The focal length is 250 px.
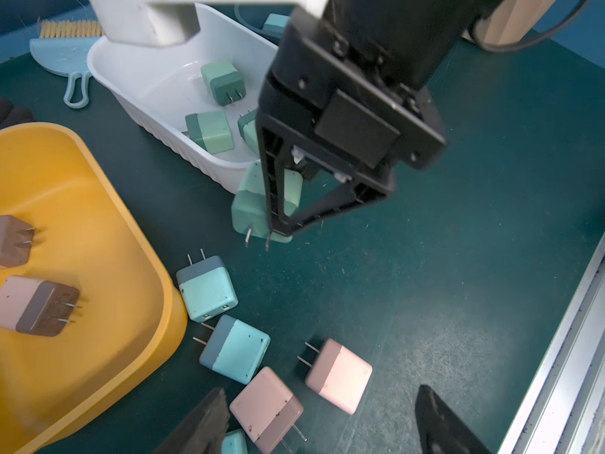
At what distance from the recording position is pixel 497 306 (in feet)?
0.806

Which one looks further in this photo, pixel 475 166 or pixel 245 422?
pixel 475 166

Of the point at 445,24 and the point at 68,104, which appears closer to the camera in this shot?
the point at 445,24

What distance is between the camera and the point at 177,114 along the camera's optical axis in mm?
338

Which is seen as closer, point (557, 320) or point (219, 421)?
point (219, 421)

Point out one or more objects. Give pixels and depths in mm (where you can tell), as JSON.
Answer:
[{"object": "blue plug", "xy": [206, 288], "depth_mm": 224}, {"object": "pink plug", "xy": [266, 409], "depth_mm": 189}, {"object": "white bin", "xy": [167, 137]}, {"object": "green mat", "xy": [473, 255], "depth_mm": 268}, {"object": "yellow bin", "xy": [167, 283], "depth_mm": 186}]

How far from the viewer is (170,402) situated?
0.212 meters

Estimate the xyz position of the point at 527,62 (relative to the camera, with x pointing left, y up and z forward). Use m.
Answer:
(-0.374, 0.256, 0.409)

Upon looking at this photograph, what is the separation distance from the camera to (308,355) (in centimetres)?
22.7

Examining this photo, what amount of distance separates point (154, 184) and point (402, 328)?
0.982 feet

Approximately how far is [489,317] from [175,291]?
29.2 centimetres

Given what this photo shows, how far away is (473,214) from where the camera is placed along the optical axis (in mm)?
290

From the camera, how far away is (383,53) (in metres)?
0.087

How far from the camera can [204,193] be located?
0.965ft

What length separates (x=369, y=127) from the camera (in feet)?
0.280

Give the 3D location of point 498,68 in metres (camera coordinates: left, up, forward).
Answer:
(-0.316, 0.238, 0.399)

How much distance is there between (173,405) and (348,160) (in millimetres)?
233

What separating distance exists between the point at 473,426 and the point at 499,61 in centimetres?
49.5
